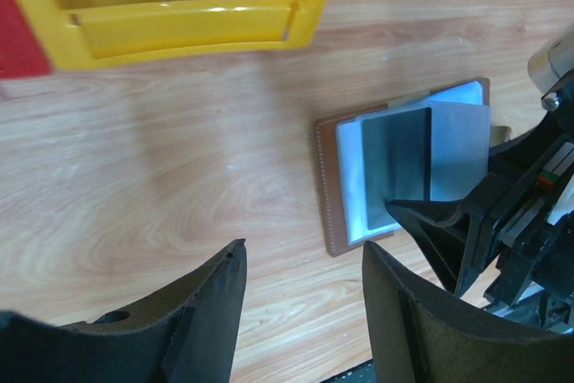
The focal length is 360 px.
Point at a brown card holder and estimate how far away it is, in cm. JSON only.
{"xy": [325, 157], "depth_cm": 24.7}
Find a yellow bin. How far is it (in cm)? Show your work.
Pixel: (94, 33)
Endpoints: (36, 34), (312, 34)
Size in pixels = 312 − 36 = 276 px
Actual size ≈ 11.8 cm
Depth = focal length × actual size / size in pixels = 360 × 11.8 / 276 = 15.4 cm
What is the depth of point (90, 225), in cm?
20.1
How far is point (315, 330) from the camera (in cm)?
28.9
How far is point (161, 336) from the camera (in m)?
0.06
